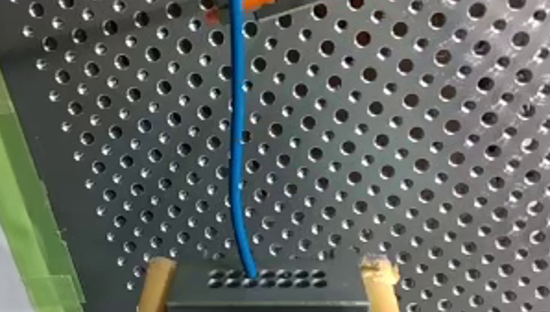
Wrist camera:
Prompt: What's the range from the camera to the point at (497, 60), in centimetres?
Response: approx. 31.3 cm

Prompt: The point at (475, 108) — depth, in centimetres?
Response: approx. 32.3 cm

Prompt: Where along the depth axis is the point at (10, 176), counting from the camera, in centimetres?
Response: approx. 36.5 cm

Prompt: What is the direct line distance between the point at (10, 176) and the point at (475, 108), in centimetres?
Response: approx. 29.5 cm

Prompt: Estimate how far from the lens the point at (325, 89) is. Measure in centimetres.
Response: approx. 32.9 cm

